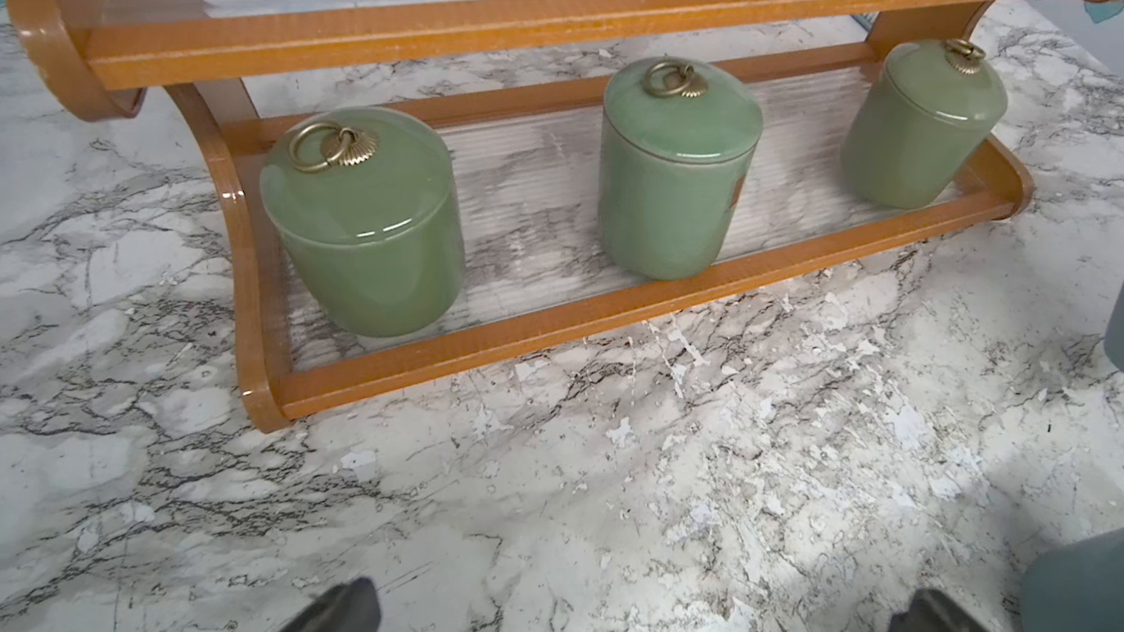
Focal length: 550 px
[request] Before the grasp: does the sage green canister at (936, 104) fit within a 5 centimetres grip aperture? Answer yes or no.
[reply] no
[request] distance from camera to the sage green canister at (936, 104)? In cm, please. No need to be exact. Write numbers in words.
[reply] thirty-two centimetres
